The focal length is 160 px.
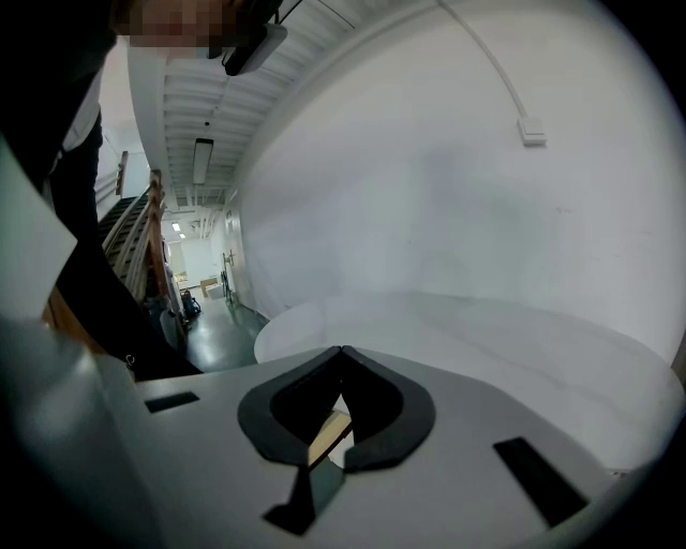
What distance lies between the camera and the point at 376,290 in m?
0.818

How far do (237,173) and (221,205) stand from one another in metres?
1.619

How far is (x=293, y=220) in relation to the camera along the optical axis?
3.959 ft

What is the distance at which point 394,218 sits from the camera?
0.671 metres

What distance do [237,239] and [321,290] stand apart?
2.210 metres

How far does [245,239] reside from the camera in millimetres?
2123

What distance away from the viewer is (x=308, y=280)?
1.232 m

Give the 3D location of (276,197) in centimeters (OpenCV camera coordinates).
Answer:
(-61.2, -67.7, 133.5)

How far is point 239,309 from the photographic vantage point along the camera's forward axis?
3.005 meters

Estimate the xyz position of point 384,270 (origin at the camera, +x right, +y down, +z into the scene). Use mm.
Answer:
(195, -8, 766)

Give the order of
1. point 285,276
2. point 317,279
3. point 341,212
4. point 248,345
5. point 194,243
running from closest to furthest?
point 341,212
point 317,279
point 285,276
point 248,345
point 194,243

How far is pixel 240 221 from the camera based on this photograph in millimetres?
2188

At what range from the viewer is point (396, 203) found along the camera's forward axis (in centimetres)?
65.1

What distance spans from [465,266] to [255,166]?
7.228ft

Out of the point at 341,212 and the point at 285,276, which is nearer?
the point at 341,212

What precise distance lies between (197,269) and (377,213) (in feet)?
17.550

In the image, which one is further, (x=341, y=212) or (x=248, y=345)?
(x=248, y=345)
